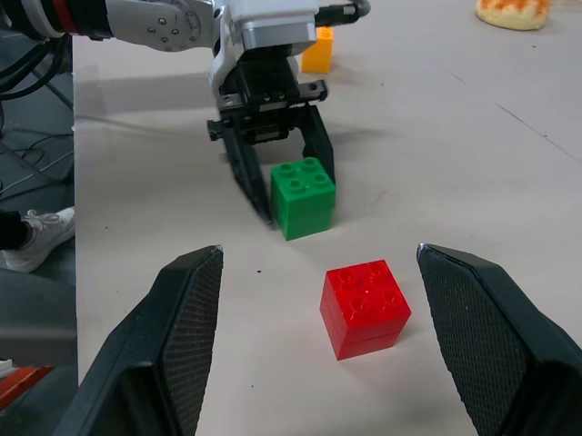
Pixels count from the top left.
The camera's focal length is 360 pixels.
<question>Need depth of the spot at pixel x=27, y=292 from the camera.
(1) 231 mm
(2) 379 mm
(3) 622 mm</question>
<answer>(2)</answer>
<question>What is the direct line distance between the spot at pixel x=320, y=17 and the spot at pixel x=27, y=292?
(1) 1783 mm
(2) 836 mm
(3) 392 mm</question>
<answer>(3)</answer>
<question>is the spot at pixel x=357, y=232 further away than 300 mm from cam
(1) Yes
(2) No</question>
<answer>(2)</answer>
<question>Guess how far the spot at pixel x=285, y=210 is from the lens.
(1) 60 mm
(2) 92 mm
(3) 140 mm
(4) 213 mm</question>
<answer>(4)</answer>
